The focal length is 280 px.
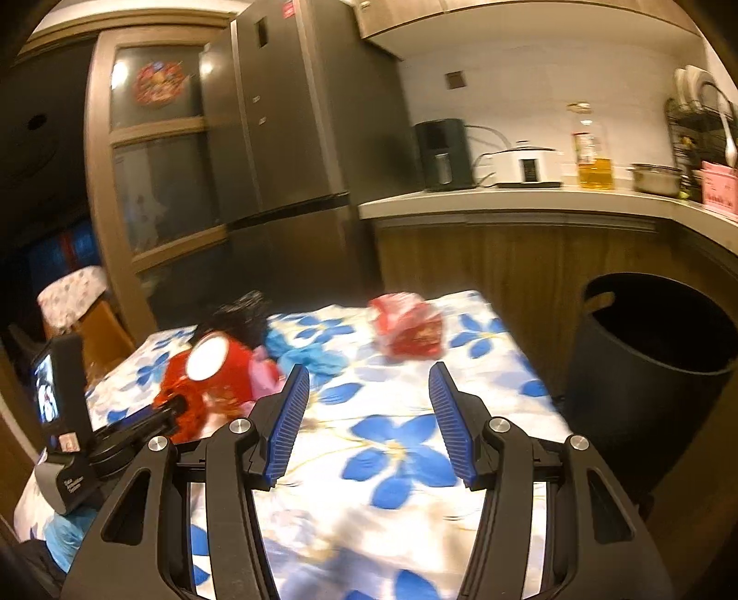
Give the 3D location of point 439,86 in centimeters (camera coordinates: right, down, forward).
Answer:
(34.3, -102.9, 104.1)

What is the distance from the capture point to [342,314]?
49.7 centimetres

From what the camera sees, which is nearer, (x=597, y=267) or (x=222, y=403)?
(x=222, y=403)

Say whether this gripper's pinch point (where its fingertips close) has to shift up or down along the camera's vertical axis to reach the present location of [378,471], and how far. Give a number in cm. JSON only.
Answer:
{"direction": "down", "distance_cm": 9.3}

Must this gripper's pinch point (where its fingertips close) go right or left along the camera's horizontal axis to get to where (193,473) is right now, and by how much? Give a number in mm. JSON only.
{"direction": "left", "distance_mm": 53}

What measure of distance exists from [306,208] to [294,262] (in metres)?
0.22

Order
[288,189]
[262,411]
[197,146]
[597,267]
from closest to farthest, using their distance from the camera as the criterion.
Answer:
1. [262,411]
2. [597,267]
3. [288,189]
4. [197,146]

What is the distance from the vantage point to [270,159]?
0.88m

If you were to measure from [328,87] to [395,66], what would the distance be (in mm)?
630

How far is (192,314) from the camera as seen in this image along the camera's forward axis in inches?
45.99

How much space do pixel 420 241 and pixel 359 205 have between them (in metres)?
0.24

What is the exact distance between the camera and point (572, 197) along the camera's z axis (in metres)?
0.55

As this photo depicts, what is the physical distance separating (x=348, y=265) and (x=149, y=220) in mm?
937

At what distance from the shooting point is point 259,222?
1.05m

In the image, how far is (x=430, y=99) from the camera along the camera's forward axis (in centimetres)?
109.4

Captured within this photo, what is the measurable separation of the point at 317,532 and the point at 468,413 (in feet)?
0.49

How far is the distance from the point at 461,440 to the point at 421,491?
0.437 feet

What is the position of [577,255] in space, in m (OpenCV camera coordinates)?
(0.568, -0.128, 0.612)

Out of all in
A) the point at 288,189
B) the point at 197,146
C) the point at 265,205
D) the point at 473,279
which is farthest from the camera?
the point at 197,146

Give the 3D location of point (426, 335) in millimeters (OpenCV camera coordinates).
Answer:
(70, 39, 330)

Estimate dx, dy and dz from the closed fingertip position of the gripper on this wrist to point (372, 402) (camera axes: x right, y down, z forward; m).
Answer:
(0.004, 0.061, 0.137)

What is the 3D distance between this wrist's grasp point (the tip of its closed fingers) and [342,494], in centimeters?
11.5

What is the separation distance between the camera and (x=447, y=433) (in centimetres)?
9.0

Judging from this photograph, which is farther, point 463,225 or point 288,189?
point 288,189

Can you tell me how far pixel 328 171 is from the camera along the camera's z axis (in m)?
0.79

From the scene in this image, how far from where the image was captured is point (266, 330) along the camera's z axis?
0.31 meters
